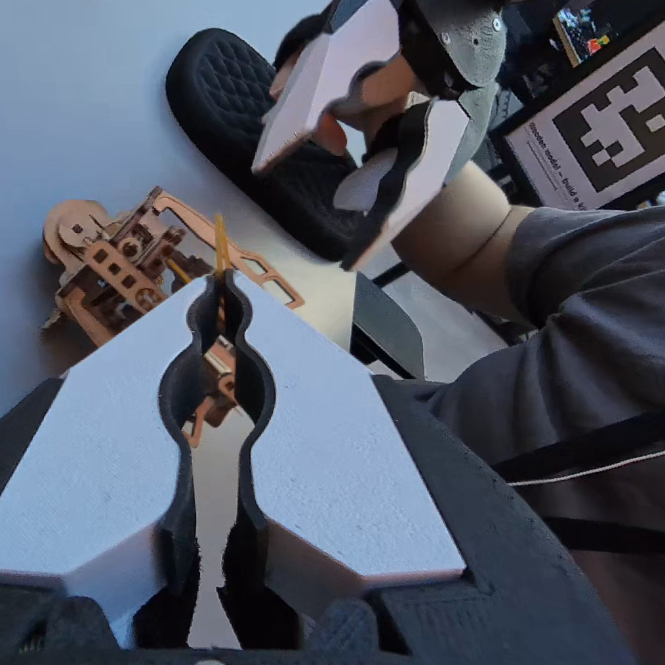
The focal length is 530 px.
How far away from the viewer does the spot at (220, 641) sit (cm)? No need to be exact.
21 cm.
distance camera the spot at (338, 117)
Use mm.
301 mm.
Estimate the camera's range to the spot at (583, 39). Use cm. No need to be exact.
366 cm.
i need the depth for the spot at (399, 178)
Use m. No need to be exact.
0.25 m.
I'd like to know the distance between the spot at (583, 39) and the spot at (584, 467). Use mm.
4066 mm.
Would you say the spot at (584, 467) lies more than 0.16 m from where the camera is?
Yep.
